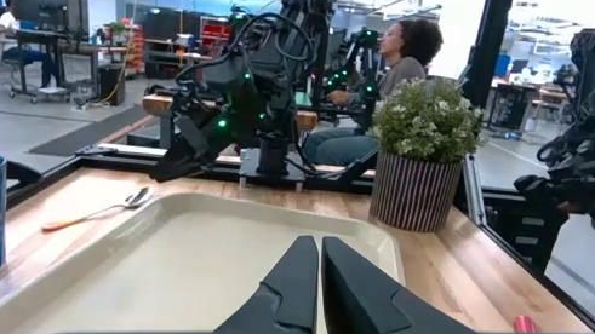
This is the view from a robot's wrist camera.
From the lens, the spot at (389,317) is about 6 cm away.
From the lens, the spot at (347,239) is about 55 cm away.
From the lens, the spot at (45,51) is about 449 cm away.
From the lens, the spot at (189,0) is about 453 cm away.
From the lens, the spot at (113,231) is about 46 cm away.
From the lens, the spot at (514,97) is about 435 cm away.
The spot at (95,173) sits 70 cm from the camera.
